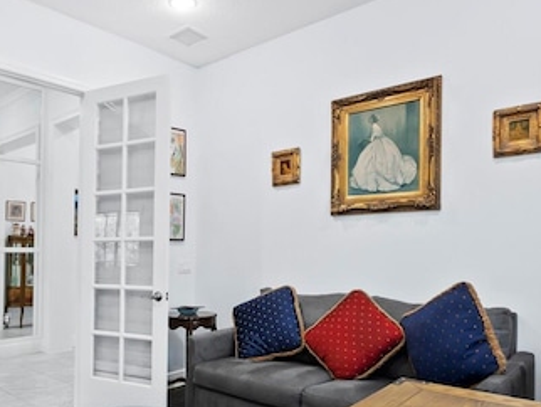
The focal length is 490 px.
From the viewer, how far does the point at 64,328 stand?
5.11m

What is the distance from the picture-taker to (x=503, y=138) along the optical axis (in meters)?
2.96

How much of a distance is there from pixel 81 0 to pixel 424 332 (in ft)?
9.82

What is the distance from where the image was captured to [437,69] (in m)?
3.23

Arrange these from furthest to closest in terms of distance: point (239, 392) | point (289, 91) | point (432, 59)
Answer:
point (289, 91) → point (432, 59) → point (239, 392)

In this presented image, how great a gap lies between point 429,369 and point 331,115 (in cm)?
188

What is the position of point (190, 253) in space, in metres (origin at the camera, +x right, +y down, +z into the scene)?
(-0.72, 0.45, 4.25)

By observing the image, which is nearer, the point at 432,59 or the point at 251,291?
the point at 432,59

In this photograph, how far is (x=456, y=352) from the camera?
2.42 m

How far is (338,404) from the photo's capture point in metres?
2.38

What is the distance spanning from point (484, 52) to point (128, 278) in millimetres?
2592

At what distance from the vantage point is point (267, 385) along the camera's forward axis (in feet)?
8.63

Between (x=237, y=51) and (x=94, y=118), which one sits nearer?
(x=94, y=118)

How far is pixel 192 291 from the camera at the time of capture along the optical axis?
4262 millimetres

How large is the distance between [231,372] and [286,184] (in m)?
1.55

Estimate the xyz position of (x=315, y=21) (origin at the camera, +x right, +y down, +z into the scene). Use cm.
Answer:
(29, -131, 377)

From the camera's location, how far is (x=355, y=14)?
3.60 meters

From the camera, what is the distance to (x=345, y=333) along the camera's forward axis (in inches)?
112

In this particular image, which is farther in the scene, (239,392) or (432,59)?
(432,59)

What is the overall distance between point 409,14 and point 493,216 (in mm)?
1386

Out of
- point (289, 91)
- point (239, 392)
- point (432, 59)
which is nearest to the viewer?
point (239, 392)

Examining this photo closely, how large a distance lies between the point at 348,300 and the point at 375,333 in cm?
30

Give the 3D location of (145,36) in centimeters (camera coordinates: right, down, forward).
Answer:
(-101, -130, 389)
